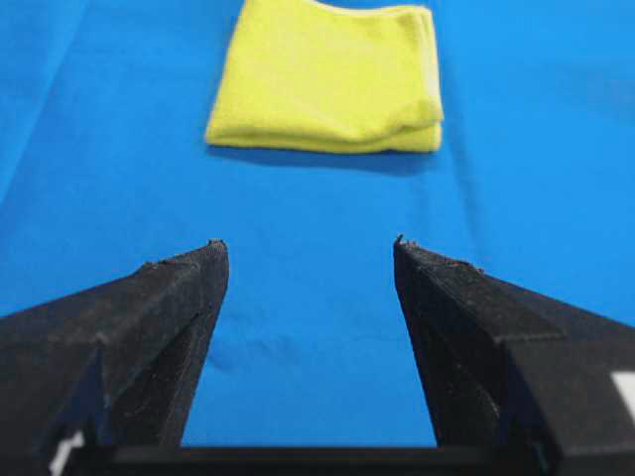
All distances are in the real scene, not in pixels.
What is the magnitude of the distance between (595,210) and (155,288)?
0.322 metres

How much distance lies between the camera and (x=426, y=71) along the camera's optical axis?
41.2 centimetres

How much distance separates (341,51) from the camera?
0.434m

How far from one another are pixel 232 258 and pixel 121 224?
2.83 inches

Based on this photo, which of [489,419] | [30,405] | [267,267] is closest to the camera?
[30,405]

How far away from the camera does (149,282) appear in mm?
124

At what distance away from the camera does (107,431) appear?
3.71 inches

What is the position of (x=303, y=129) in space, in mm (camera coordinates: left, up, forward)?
(2, 65, 390)

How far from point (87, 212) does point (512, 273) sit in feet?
0.817

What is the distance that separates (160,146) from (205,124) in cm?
3.4

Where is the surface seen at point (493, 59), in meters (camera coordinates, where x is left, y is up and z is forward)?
(-0.133, 0.124, 0.446)

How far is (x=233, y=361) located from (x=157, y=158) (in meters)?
0.154

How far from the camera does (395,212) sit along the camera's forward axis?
14.77 inches

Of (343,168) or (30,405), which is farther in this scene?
(343,168)

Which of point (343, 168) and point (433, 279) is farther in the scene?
point (343, 168)

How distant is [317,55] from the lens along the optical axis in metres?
0.433

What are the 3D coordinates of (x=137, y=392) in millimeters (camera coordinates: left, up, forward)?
(35, -33, 130)

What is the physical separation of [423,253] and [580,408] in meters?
0.064

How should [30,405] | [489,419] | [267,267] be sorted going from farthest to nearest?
[267,267] → [489,419] → [30,405]

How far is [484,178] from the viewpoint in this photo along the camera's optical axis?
1.278ft

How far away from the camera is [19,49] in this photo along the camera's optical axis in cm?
47.9

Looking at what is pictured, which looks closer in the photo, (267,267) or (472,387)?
(472,387)

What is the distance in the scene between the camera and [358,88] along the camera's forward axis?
0.412 m
